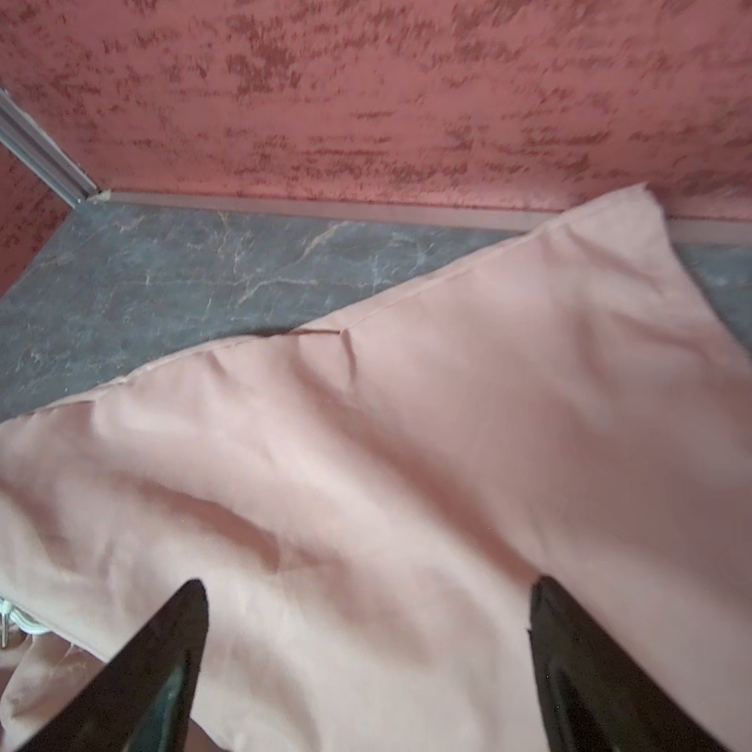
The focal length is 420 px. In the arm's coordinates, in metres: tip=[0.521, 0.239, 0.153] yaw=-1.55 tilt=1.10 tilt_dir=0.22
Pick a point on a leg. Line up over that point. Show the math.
Leg: at (483, 390)
Where the gripper would land: (458, 638)
Gap right in the picture: about 0.031 m
Gap up in the picture: about 0.118 m
Picture right, in the arm's axes = (cos(yaw), sin(yaw)) = (cos(-1.55), sin(-1.55)) = (0.021, -1.000)
Picture up, in the arm's axes = (-sin(yaw), cos(yaw)) = (1.000, 0.021)
Move = gap right * picture right + gap up * picture up = 0.031 * (0.021, -1.000) + 0.118 * (1.000, 0.021) = (0.119, -0.029) m
Target = tip + move = (0.521, 0.239) + (0.119, -0.029) = (0.640, 0.210) m
Distance to move = sqrt(0.119^2 + (-0.029)^2) = 0.122 m
Already lined up (within 0.02 m)? 0.122 >= 0.02, so no
